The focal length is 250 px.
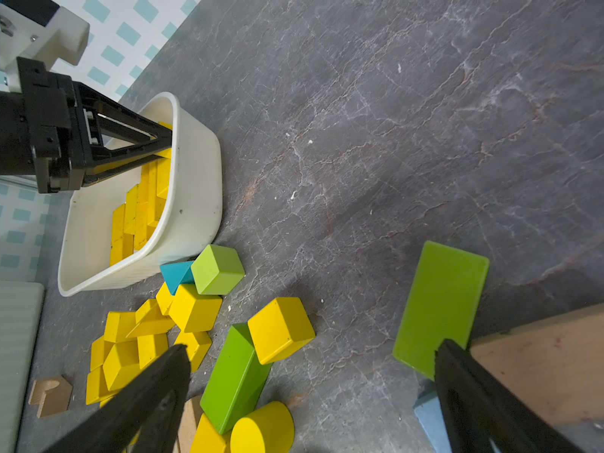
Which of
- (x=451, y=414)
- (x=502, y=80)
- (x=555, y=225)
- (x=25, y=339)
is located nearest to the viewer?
(x=451, y=414)

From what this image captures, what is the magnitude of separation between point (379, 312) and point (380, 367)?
0.030 m

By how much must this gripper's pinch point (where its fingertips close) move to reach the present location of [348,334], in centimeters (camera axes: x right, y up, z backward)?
(2.8, -1.9, -7.5)

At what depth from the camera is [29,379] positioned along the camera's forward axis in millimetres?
485

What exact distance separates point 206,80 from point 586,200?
39.9 centimetres

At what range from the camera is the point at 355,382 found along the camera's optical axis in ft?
0.536

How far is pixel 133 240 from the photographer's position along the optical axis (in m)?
0.362

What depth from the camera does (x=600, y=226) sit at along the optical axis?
115mm

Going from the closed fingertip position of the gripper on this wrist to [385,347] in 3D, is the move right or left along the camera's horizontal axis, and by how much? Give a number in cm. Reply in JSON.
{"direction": "right", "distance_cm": 4.9}

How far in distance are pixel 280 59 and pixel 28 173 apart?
0.245m

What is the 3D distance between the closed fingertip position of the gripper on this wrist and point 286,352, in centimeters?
8.4

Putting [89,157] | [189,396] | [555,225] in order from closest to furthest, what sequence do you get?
1. [555,225]
2. [89,157]
3. [189,396]

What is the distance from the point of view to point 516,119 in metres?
0.141

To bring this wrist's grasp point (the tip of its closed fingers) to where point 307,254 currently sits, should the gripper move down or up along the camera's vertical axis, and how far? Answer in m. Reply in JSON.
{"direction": "up", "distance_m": 0.028}

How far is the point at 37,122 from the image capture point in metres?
0.183

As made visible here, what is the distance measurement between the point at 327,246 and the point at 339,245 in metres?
0.010

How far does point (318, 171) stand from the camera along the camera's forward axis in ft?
0.695

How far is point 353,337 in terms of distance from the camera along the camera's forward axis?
169mm

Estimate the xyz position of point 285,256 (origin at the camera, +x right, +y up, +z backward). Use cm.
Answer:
(-1.3, -2.3, -21.3)

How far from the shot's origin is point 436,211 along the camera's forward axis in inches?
6.11

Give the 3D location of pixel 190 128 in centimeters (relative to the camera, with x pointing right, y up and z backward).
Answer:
(-10.9, 9.0, -25.1)

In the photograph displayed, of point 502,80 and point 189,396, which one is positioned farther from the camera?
point 189,396

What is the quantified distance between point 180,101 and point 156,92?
10.0 cm

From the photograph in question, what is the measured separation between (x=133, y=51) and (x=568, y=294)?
0.714 metres

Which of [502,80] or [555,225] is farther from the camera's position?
[502,80]

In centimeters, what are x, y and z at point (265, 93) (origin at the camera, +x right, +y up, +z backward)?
(-4.0, 13.5, -27.4)
